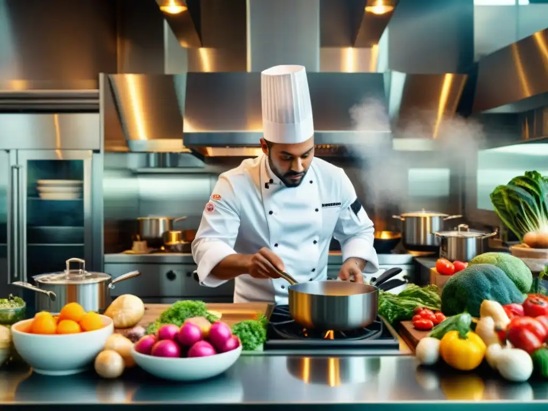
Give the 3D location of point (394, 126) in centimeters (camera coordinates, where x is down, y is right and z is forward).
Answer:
(-64, 98, 411)

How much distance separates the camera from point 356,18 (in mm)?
4238

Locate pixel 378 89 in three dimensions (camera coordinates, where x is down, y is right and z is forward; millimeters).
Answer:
(-872, 787, 3789)

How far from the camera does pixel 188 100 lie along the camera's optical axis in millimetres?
3740

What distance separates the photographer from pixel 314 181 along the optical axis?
2379 millimetres

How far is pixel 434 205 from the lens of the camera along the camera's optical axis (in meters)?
4.42

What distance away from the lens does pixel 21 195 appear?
12.2ft

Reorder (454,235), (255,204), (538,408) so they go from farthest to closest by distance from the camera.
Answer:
(454,235) > (255,204) > (538,408)

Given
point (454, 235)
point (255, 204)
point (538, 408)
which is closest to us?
point (538, 408)

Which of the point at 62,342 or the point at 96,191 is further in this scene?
the point at 96,191

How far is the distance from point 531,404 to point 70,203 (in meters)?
3.49

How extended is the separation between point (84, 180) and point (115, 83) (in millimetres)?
828

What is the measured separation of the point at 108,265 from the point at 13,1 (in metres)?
2.37

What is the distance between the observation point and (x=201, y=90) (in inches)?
148

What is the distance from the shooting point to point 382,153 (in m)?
4.37

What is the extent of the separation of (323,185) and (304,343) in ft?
3.73

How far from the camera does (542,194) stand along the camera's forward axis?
231 centimetres

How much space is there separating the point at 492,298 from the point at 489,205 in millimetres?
2765

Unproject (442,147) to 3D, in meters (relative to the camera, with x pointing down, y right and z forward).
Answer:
(-0.50, 1.44, 4.29)

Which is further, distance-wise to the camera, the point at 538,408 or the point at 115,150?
the point at 115,150

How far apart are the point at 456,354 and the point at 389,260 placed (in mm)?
2485

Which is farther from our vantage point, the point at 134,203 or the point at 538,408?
the point at 134,203

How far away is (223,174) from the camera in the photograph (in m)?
2.41
